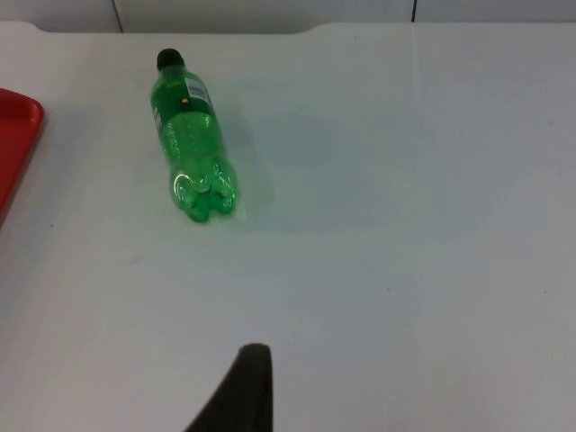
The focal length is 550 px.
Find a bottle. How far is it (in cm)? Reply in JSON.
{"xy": [191, 164], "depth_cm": 48.9}
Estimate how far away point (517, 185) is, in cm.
53.0
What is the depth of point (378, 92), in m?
0.63
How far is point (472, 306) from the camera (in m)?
0.45
